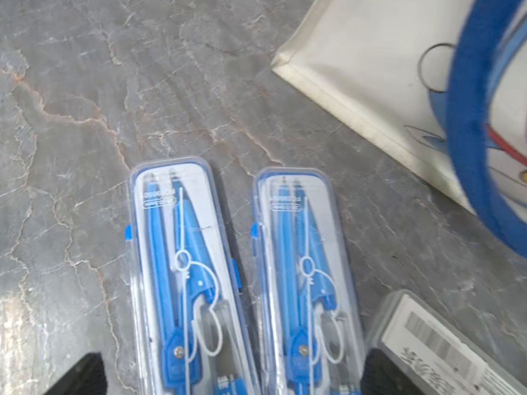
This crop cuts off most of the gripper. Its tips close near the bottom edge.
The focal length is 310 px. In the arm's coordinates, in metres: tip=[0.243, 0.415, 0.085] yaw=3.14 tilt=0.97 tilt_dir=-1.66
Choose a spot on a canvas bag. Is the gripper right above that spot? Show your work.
Canvas bag: at (377, 47)
Going straight down, the gripper lands at: (212, 376)
Error right in the image ≈ 0.085 m
Error up in the image ≈ 0.155 m
Image right, in the arm's axes = (cos(yaw), sin(yaw)) = (cos(3.14), sin(3.14)) = (-1.000, 0.002)
Image up, in the arm's axes = (-sin(yaw), cos(yaw)) = (-0.002, -1.000)
Move = error right * image right + error up * image up = 0.085 * (-1.000, 0.002) + 0.155 * (-0.002, -1.000) = (-0.085, -0.155) m
Target = tip + move = (0.243, 0.415) + (-0.085, -0.155) = (0.158, 0.260) m
Length of the move = sqrt((-0.085)^2 + (-0.155)^2) = 0.177 m
Lined up (within 0.02 m)? 0.177 >= 0.02, so no
